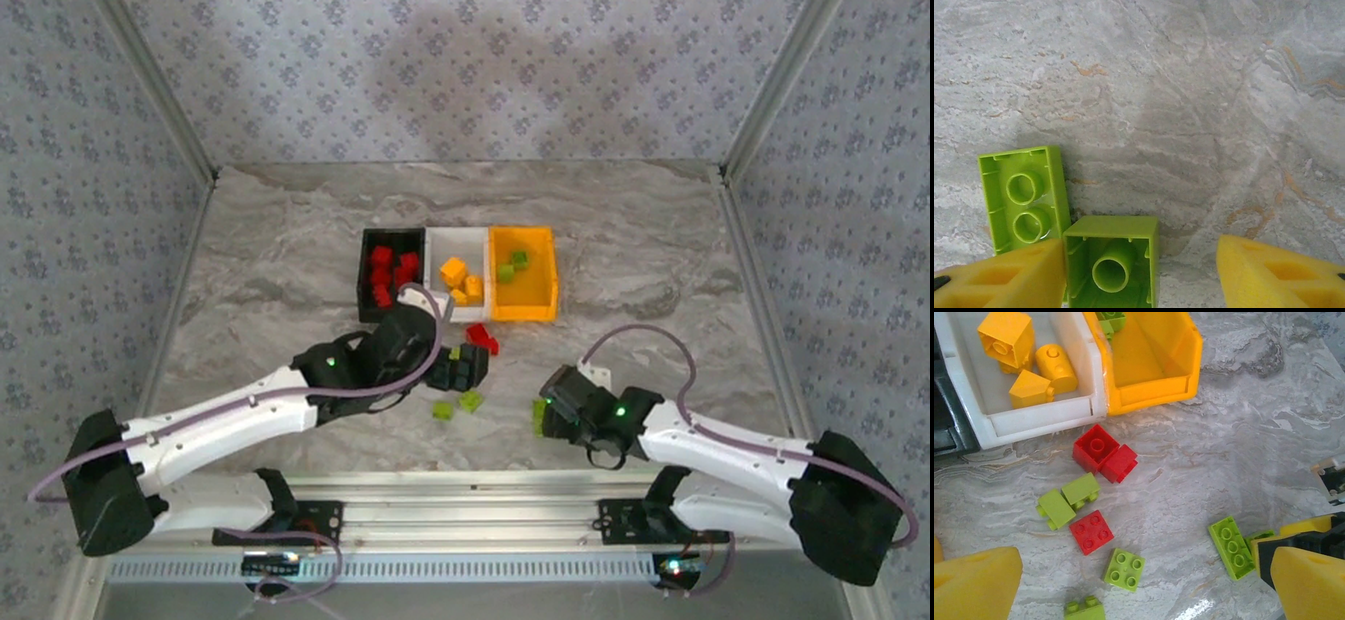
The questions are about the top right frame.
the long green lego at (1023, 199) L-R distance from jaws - Left: 1.9 inches.
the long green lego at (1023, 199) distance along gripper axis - 0.6 inches.
